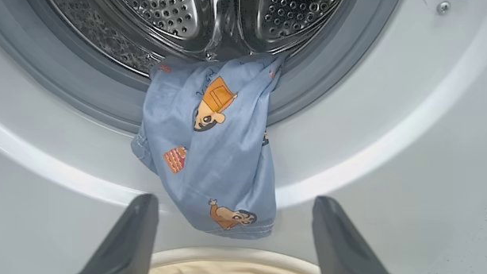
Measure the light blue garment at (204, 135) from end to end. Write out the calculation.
Real span ≈ 15.5 cm
Edges: (201, 230), (208, 62)
Span in the image = √((208 − 201)² + (230 − 62)²) = 168 px
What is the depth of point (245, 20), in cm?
57.2
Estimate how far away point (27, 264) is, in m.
0.481
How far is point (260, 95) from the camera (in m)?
0.320
